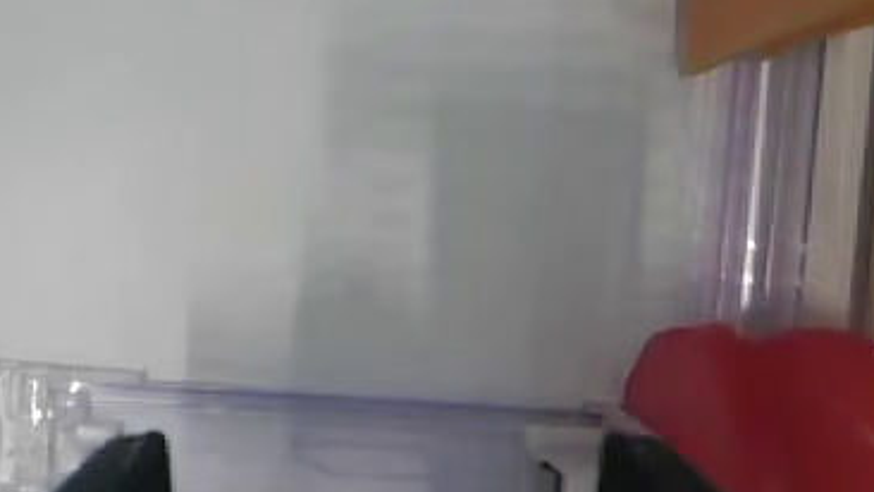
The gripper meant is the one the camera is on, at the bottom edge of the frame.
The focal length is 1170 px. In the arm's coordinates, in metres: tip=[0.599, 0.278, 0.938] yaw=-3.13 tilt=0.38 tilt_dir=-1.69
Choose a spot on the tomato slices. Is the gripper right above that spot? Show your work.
Tomato slices: at (839, 488)
Where the gripper would land: (341, 330)
Offset right in the image: about 0.090 m
Offset up in the image: about -0.024 m
Image right, in the arm's axes = (cos(yaw), sin(yaw)) = (cos(-3.13), sin(-3.13)) = (-1.000, -0.012)
Image up, in the arm's axes = (-sin(yaw), cos(yaw)) = (0.012, -1.000)
Move = offset right * image right + offset up * image up = 0.090 * (-1.000, -0.012) + (-0.024) * (0.012, -1.000) = (-0.090, 0.023) m
Goal = tip + move = (0.599, 0.278) + (-0.090, 0.023) = (0.509, 0.301) m
Length of the move = sqrt((-0.090)^2 + 0.023^2) = 0.093 m
Lined up (within 0.02 m)? 0.093 >= 0.02, so no
